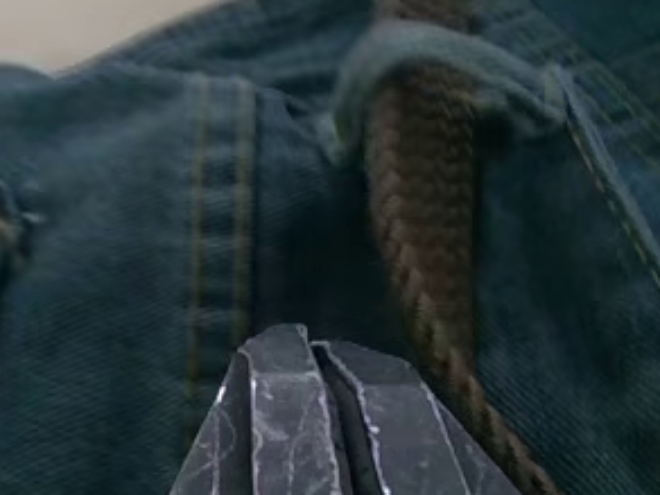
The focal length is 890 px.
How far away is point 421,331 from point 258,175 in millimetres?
38

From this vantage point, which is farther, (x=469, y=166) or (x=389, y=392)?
(x=469, y=166)

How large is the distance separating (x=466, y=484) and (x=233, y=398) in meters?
0.02

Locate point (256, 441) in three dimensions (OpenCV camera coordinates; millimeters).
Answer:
(-6, 15, 70)

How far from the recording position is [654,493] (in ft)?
0.36

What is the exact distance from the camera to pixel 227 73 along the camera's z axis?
17.1cm

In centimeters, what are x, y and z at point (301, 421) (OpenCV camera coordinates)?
(-0.2, 1.4, 7.3)

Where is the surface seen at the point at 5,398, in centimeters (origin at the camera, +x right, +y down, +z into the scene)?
(-4.6, 2.1, 12.2)

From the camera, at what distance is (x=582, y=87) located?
163 millimetres

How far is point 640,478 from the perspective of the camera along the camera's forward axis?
11.3 cm

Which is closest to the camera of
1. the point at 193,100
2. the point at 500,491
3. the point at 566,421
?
the point at 500,491

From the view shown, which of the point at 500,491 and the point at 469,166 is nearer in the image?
the point at 500,491

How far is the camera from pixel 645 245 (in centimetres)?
12.8

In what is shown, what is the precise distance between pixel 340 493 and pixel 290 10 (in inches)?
5.37

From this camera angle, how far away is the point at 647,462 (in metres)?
0.11

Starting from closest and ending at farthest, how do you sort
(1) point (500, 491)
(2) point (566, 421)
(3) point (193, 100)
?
(1) point (500, 491) < (2) point (566, 421) < (3) point (193, 100)

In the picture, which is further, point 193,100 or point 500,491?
point 193,100

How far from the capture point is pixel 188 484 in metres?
0.07

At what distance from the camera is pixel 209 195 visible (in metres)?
0.13

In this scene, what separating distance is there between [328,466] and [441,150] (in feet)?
0.25

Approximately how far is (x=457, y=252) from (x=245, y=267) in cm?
3.1

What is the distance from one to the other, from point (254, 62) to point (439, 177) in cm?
5.9

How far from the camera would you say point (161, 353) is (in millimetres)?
124
